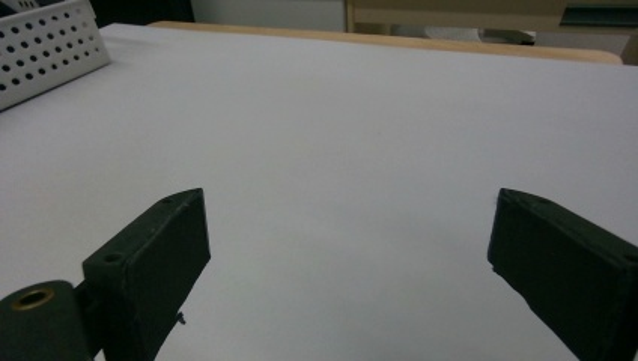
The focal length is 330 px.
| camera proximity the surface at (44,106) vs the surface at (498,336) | The surface at (498,336) |
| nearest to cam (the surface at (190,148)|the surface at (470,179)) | The surface at (470,179) |
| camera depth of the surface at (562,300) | 7.2 centimetres |
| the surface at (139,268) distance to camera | 6.3 centimetres |
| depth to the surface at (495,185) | 20.6 centimetres |
